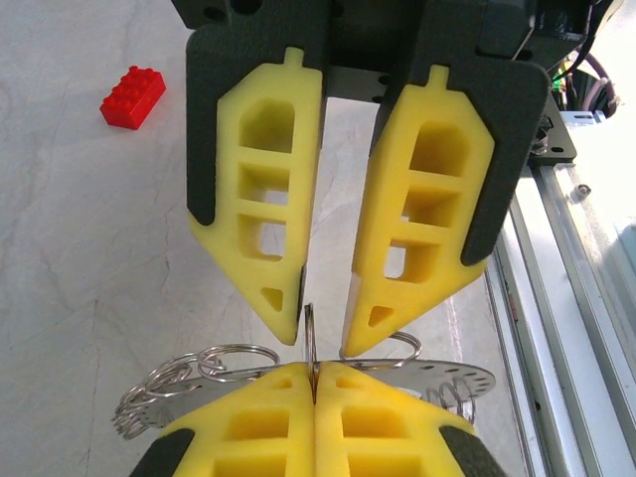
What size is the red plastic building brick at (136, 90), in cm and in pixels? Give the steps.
Physical size ≈ 6.6 cm
Endpoints: (113, 124), (152, 69)
Size in pixels = √((152 - 113)² + (124 - 69)²) = 67 px
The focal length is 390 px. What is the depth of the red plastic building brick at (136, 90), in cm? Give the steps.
Distance from the camera = focal length · physical size / size in pixels = 390 · 6.6 / 67 = 38.4 cm
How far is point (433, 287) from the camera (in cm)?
8.7
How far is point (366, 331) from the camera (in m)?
0.091
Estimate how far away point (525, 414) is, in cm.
23.7
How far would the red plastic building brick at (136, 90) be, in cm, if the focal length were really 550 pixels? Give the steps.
Distance from the camera = focal length · physical size / size in pixels = 550 · 6.6 / 67 = 54.2 cm
